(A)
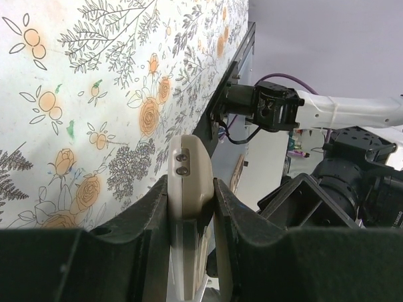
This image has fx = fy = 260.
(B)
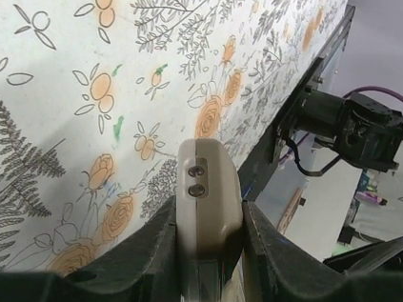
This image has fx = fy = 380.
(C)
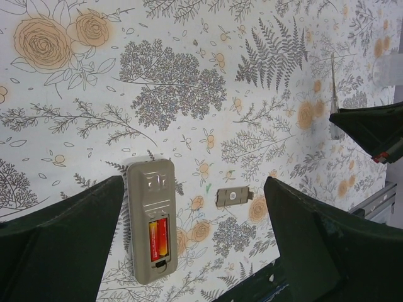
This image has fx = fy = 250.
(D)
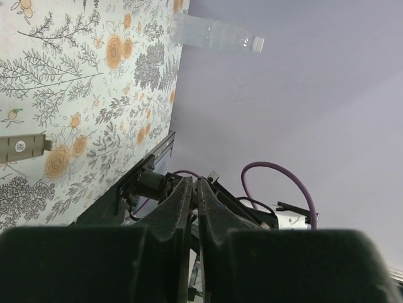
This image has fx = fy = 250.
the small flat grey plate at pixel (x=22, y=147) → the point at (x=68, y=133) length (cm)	6.8
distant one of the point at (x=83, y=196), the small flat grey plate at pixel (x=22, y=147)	point at (x=83, y=196)
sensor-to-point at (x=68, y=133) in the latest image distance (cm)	29.6
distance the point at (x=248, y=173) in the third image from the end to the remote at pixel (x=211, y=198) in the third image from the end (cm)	32.5
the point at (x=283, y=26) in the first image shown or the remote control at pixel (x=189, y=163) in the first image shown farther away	point at (x=283, y=26) in the first image shown
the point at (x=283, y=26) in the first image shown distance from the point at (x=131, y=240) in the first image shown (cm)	75.3
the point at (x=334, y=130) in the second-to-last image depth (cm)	46.3
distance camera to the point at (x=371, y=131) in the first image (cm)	34.7
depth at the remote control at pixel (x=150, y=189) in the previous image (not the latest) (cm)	24.1
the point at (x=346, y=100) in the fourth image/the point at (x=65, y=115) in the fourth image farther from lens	point at (x=346, y=100) in the fourth image
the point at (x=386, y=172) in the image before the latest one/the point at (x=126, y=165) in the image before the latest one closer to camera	point at (x=126, y=165) in the image before the latest one
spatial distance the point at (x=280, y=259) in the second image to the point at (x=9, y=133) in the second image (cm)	10.3
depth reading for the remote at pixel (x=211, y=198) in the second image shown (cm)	12.0
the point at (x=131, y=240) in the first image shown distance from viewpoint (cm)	5.5
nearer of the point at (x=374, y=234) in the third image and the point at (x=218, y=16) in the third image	point at (x=374, y=234) in the third image
